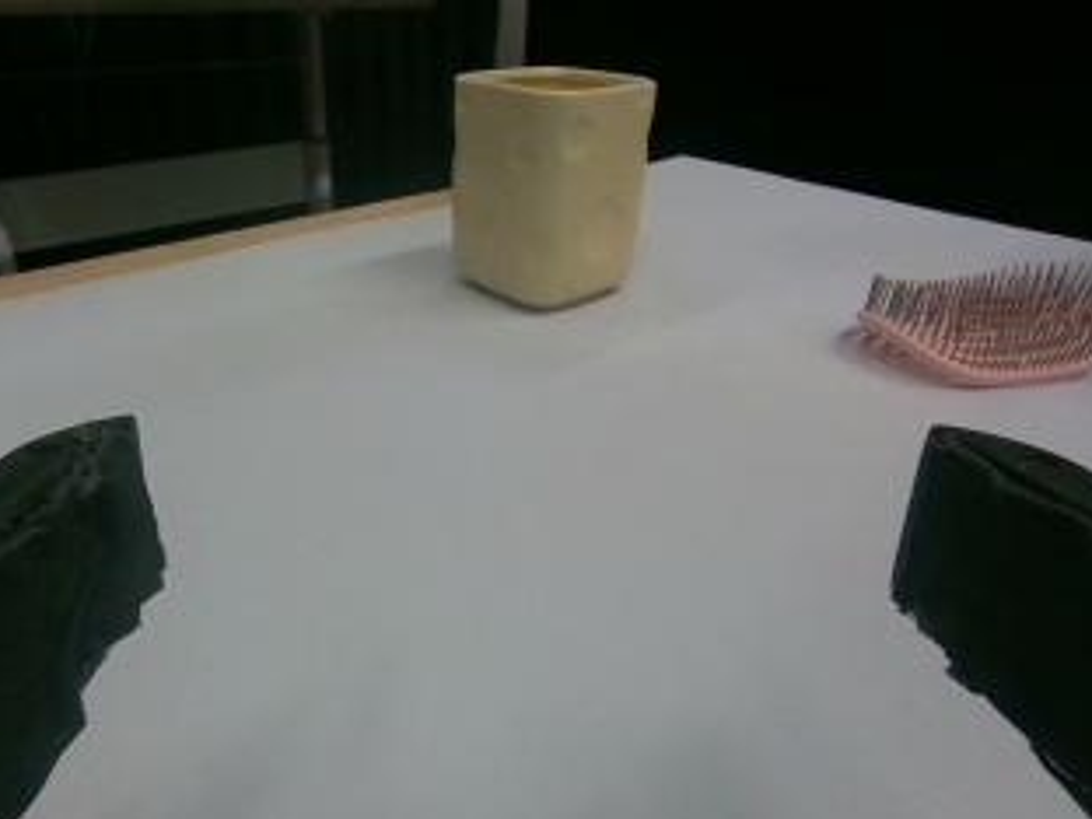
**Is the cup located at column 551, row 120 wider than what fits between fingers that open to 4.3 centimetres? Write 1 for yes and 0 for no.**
1

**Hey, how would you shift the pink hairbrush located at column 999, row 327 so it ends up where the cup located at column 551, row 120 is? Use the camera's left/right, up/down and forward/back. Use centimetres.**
Left by 21.5 centimetres, up by 9.3 centimetres and back by 1.0 centimetres

